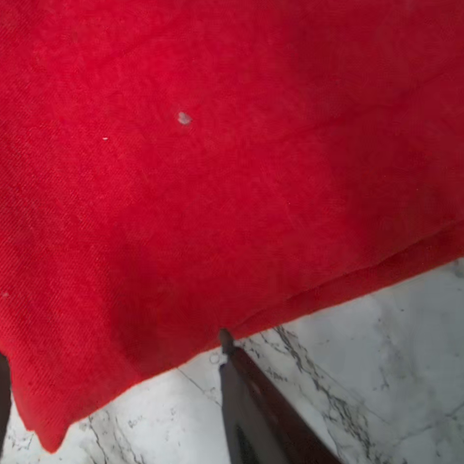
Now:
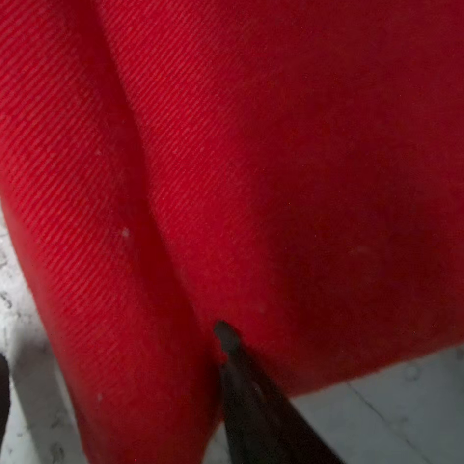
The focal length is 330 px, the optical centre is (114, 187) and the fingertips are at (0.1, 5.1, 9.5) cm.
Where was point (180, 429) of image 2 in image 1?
[65, 401]
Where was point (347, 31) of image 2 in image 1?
[143, 169]
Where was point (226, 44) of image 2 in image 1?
[78, 182]
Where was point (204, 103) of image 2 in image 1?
[70, 214]
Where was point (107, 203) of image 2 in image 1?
[14, 272]
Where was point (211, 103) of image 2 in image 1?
[74, 214]
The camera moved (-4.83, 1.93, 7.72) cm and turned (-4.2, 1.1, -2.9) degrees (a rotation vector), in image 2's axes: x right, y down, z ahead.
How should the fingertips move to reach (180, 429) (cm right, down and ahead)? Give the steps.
Match in image 1: (65, 401)
Lens distortion: small
With the camera's turn undone = (65, 401) rotated by (4.2, -1.1, 2.9) degrees = (51, 366)
Disparity in x = 51 - 180 = -129 px
Pixels from centre = 51 - 114 = -63 px
Depth = (focal length * move right - pixels from centre * move ahead) / disparity = (330 * (-4.83) - (-63) * 7.72) / (-129) = (-1593.9 - (-486.36)) / (-129) = -1107.54 / (-129) = 8.6 cm
Right of the camera: about 1.7 cm
Down from the camera: about 5.9 cm
Offset = (right, down, depth) - fingertips = (1.7, 5.9, 8.6) - (0.1, 5.1, 9.5) = (1.6, 0.8, -0.9) cm
If I closed now, would that point be between the fingertips? yes
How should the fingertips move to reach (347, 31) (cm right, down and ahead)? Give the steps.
Match in image 1: (143, 169)
Lens distortion: small
With the camera's turn undone = (143, 169) rotated by (4.2, -1.1, 2.9) degrees = (138, 146)
Disparity in x = 138 - 347 = -209 px
Pixels from centre = 138 - 114 = 24 px
Depth = (focal length * move right - pixels from centre * move ahead) / disparity = (330 * (-4.83) - 24 * 7.72) / (-209) = (-1593.9 - 185.28) / (-209) = -1779.18 / (-209) = 8.5 cm
Right of the camera: about 6.0 cm
Down from the camera: about -3.7 cm
Offset = (right, down, depth) - fingertips = (6.0, -3.7, 8.5) - (0.1, 5.1, 9.5) = (5.9, -8.8, -1.0) cm
If I closed now, would that point be between the fingertips? no
